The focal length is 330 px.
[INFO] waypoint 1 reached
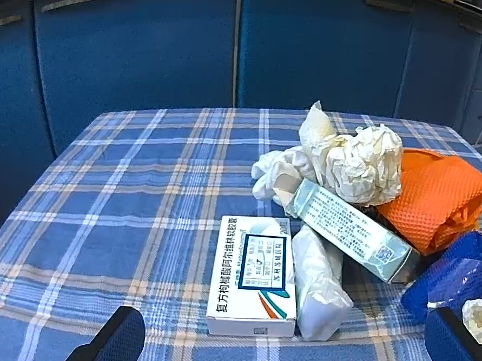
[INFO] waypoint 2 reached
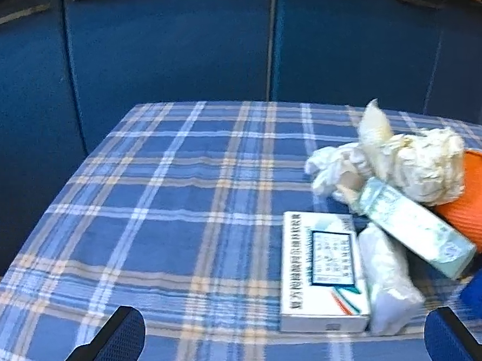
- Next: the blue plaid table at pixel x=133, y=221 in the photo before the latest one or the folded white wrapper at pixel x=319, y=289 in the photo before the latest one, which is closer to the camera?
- The folded white wrapper
